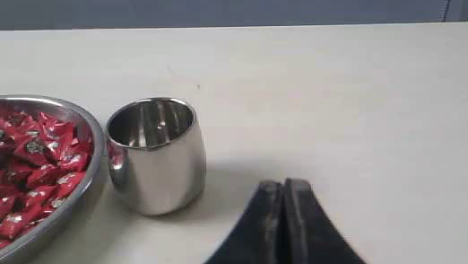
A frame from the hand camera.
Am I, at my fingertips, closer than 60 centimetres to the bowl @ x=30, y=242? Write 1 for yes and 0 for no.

1

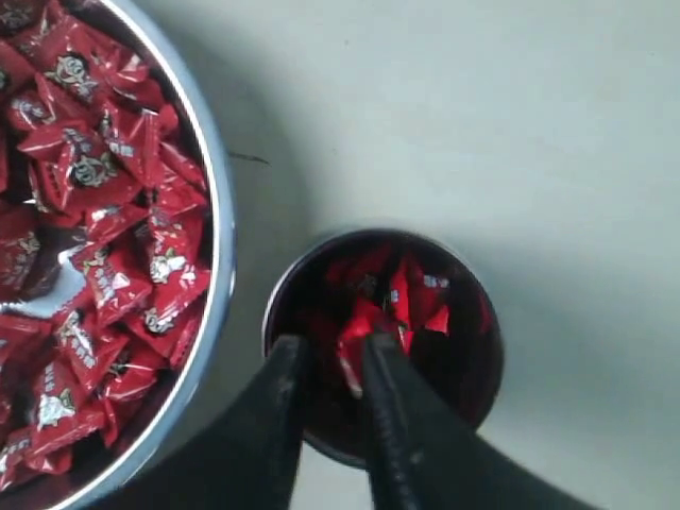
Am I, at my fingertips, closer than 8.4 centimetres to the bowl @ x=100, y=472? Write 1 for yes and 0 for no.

0

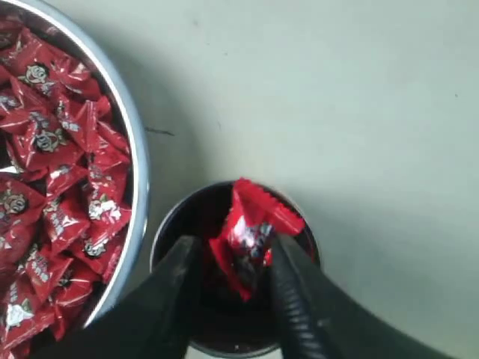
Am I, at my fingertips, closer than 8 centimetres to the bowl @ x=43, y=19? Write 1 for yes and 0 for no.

0

